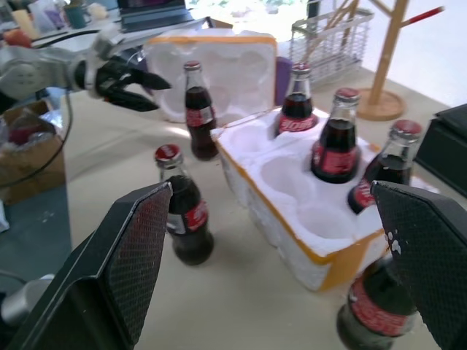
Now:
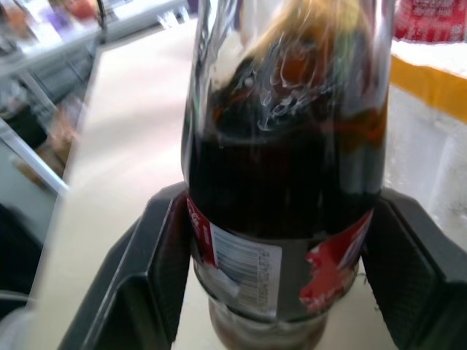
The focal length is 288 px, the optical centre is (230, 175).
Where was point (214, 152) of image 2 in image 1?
[175, 194]
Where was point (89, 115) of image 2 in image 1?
[70, 155]
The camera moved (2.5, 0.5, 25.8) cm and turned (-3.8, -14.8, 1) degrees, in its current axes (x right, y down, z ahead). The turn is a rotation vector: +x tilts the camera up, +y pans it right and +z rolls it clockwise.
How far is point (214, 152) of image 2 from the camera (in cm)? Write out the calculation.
In image 1: (175, 194)
Lens distortion: small
Corrected for the turn = (175, 194) rotated by (3.8, 14.8, -1) degrees = (250, 175)
Parallax in x = 250 − 214 = 36 px
Pixels from centre = 250 − 230 = 20 px
Depth = (focal length × move right − pixels from centre × move ahead) / parallax = (288 × 2.5 − 20 × 25.8) / 36 = (720 − 516) / 36 = 204 / 36 = 5.7 cm
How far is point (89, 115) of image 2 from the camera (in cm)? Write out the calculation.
In image 1: (70, 155)
Lens distortion: small
Corrected for the turn = (70, 155) rotated by (3.8, 14.8, -1) degrees = (156, 140)
Parallax in x = 156 − 89 = 67 px
Pixels from centre = 156 − 230 = -74 px
Depth = (focal length × move right − pixels from centre × move ahead) / parallax = (288 × 2.5 − (-74) × 25.8) / 67 = (720 − (-1909.2)) / 67 = 2629.2 / 67 = 39.2 cm
